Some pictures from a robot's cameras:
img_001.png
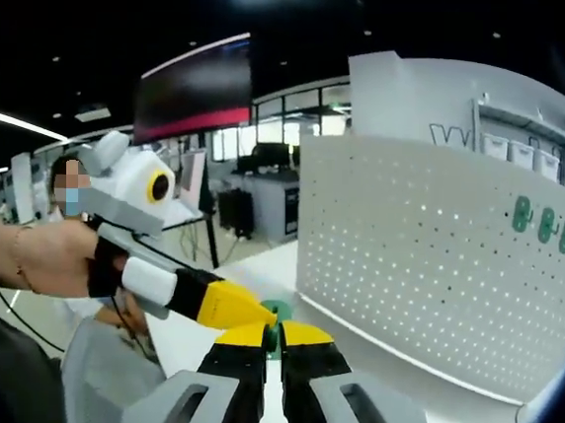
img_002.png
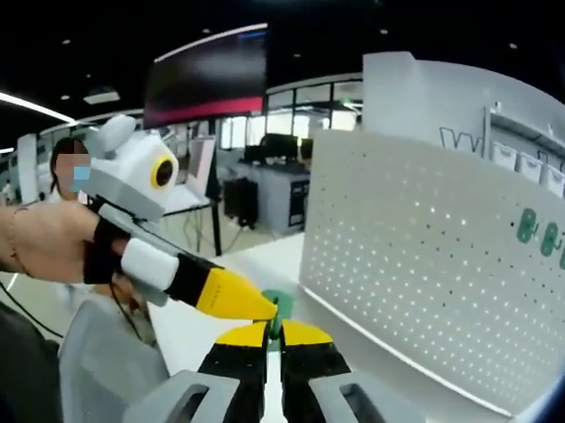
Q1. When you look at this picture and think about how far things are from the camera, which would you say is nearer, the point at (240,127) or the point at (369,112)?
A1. the point at (369,112)

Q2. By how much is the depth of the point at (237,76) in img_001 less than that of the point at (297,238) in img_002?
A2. 8.1 inches

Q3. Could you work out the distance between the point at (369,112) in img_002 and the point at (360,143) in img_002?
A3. 103.7 inches

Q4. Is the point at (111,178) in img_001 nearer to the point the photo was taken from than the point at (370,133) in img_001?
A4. yes

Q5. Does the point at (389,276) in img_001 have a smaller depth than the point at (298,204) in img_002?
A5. yes

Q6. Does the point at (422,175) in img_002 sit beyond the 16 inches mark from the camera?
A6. no

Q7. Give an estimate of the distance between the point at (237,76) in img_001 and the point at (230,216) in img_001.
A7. 91.7 inches

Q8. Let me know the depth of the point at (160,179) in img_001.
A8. 5.7 inches

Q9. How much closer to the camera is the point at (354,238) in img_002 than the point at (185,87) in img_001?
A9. 9.7 inches

